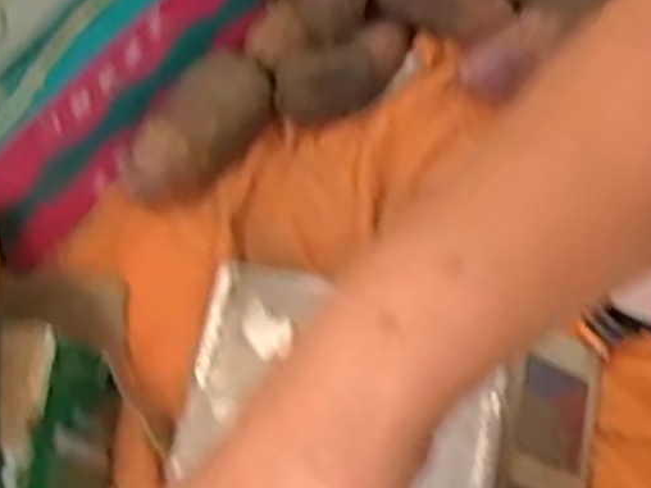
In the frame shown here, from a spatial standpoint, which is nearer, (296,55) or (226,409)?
(226,409)

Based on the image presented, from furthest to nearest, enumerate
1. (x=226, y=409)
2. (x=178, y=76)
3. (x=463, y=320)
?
(x=178, y=76) > (x=226, y=409) > (x=463, y=320)

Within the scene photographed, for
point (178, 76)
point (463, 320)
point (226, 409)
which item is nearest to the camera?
point (463, 320)

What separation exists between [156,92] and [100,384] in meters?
0.26

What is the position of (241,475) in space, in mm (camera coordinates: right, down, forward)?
(-18, 51, 208)

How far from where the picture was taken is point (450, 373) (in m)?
0.21

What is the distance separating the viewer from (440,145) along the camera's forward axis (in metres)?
0.89

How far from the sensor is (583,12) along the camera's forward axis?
830mm

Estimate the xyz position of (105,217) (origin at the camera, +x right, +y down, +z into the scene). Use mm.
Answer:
(-195, -22, 894)

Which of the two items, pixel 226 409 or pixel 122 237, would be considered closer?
pixel 226 409

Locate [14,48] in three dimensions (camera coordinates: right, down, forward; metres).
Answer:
(-0.242, -0.152, 0.809)

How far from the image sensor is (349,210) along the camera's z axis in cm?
84.7

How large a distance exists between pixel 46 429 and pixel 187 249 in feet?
0.78

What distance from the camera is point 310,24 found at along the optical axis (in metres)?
0.87

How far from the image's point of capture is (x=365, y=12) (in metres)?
0.87

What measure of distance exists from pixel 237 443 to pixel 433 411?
0.144ft

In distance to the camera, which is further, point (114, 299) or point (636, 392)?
point (114, 299)

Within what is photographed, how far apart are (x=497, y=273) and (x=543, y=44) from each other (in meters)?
0.67

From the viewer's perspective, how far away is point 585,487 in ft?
2.35

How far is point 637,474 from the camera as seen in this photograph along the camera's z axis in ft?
2.33

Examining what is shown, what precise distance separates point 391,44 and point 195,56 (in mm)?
172

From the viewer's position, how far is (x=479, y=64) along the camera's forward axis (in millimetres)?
851

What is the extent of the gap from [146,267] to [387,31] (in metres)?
0.30
